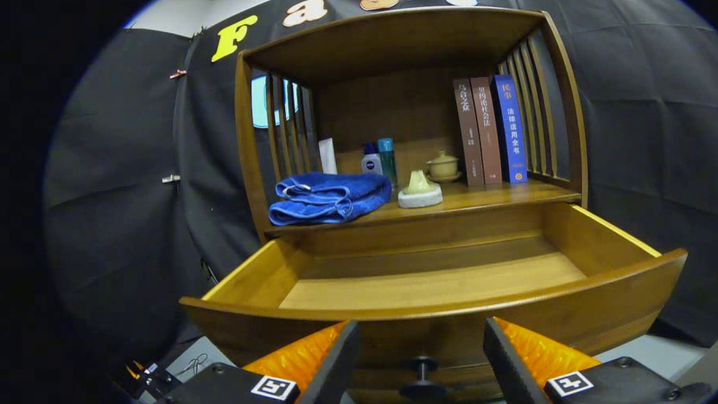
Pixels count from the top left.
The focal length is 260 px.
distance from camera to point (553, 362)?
Roughly 6.1 centimeters
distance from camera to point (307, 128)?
Roughly 69.4 centimeters
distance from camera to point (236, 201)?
Roughly 118.7 centimeters
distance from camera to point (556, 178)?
Roughly 37.0 centimeters
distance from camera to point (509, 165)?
Roughly 46.3 centimeters
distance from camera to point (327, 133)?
Roughly 73.0 centimeters
